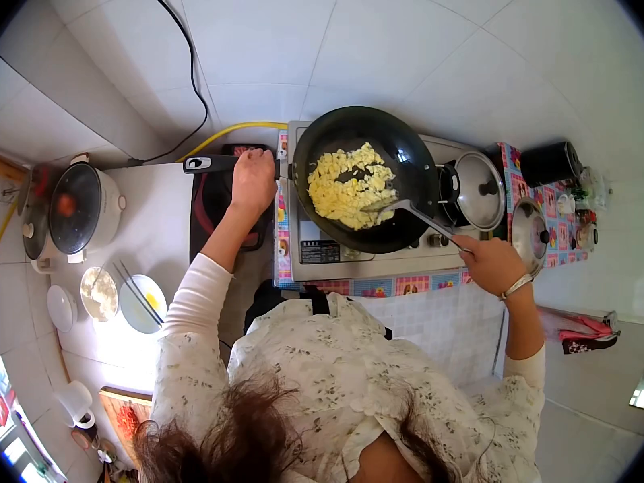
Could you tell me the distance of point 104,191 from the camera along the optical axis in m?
0.417

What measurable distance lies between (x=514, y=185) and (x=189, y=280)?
1.009 meters

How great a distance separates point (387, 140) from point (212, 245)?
42.1 cm

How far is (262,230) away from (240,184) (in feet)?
1.698

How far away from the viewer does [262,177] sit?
0.381m

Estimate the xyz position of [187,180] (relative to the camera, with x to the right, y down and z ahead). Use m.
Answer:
(-0.343, -0.157, 0.558)

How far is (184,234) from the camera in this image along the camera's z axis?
1.869 feet

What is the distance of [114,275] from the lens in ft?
1.480

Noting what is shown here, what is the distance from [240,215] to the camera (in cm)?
36.8

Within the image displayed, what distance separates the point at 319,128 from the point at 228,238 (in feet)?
0.913

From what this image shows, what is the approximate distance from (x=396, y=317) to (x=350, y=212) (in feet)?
3.761

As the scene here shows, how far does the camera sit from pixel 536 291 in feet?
4.265

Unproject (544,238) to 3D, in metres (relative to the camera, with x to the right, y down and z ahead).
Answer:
(0.793, -0.011, 0.620)

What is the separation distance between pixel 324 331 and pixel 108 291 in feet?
1.801

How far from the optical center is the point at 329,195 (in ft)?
1.766

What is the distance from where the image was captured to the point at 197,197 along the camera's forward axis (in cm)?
87.0

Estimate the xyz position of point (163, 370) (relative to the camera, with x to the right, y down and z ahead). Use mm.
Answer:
(-175, 143, 206)

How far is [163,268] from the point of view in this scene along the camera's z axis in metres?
0.565
